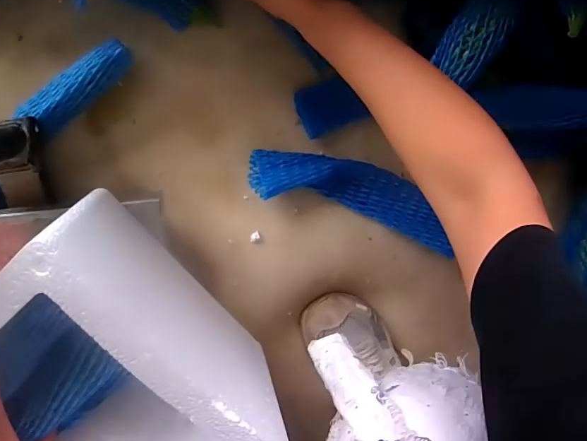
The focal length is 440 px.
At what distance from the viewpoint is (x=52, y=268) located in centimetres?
20.2

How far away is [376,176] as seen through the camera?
463 millimetres

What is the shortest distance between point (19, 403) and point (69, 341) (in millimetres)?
84

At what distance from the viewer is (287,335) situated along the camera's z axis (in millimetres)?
510

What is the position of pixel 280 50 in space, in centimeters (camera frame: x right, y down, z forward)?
(-0.7, -17.8, 43.9)

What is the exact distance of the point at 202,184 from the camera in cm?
44.9

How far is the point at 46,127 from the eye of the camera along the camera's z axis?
1.218 ft

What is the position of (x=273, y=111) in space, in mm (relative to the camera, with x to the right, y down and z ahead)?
(-18, -113, 449)

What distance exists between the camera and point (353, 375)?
0.280 metres

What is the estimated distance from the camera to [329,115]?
1.486ft

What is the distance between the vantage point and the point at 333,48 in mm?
326

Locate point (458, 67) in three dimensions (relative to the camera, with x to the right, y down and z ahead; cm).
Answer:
(15.5, -12.9, 35.3)

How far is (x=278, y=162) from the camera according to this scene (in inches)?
17.39

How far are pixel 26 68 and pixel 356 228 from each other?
1.326 feet
